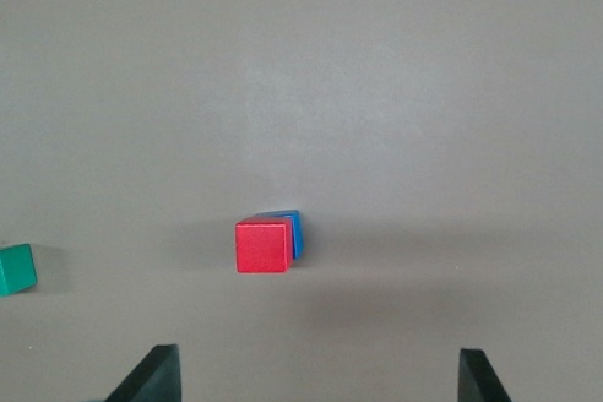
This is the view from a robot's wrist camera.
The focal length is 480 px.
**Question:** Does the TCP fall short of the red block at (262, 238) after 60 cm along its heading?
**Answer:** nope

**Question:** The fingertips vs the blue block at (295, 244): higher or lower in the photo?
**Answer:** lower

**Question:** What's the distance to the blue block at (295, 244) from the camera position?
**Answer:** about 51.3 cm

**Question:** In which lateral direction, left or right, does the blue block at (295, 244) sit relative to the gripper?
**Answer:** left

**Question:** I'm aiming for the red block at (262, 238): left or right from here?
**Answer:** left

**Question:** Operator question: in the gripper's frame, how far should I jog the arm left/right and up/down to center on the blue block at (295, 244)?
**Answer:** left 5.0 cm; down 4.4 cm

